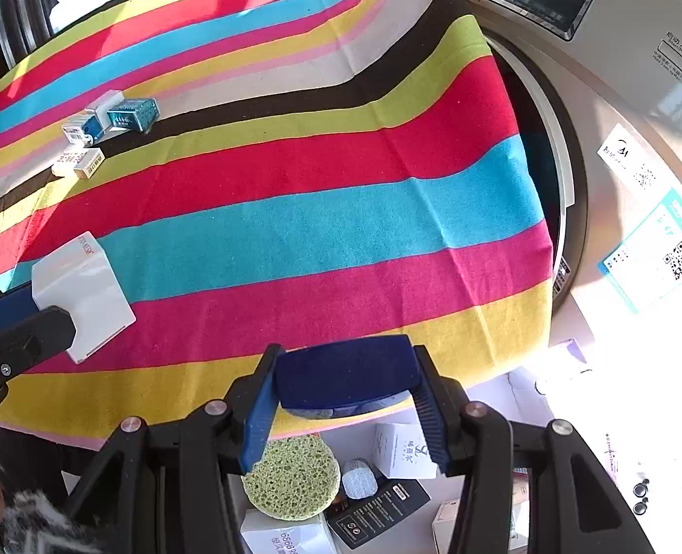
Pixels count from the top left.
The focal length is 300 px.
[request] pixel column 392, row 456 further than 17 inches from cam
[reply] No
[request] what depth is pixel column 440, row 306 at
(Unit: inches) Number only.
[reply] 6.6
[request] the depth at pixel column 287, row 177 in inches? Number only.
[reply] 8.3
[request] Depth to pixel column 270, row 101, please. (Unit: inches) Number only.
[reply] 10.3
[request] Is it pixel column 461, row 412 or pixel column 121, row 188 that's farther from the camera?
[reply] pixel column 121, row 188
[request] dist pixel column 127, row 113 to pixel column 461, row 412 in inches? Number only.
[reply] 14.3
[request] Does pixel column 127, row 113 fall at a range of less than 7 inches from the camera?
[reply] No
